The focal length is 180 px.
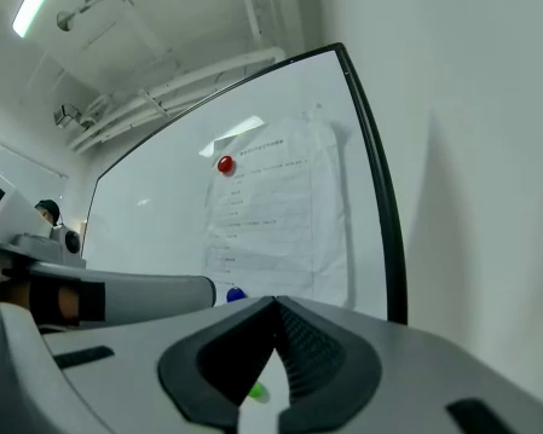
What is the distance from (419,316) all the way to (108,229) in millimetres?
794

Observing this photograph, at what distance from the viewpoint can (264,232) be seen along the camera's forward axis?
22.9 cm

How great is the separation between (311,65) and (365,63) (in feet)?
0.52

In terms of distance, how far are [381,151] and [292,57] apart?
0.28 meters

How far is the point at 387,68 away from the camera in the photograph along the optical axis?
273 mm

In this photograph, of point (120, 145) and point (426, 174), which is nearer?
point (426, 174)

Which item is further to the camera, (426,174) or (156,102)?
(156,102)

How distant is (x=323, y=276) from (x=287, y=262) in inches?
1.72

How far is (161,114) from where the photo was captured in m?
1.59

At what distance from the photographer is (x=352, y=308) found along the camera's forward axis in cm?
16.5

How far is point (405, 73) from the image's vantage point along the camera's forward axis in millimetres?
251

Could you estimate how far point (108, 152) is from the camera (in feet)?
7.15

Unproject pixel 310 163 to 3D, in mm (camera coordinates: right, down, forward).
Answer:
(48, -67, 220)

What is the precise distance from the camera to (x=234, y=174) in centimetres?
28.0

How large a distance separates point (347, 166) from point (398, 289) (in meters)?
0.14

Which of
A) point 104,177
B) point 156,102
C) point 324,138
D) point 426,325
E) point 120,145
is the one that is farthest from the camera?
point 120,145

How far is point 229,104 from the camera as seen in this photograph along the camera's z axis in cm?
33.7

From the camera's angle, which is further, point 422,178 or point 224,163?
point 224,163

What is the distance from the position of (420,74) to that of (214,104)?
43.6 centimetres

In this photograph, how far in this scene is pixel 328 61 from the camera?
0.25 meters

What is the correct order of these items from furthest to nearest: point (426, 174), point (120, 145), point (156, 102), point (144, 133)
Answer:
point (120, 145), point (144, 133), point (156, 102), point (426, 174)

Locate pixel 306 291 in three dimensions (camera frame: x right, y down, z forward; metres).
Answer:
(0.038, 0.082, 0.189)

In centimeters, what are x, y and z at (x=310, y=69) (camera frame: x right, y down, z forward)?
(6.8, -26.0, 26.4)
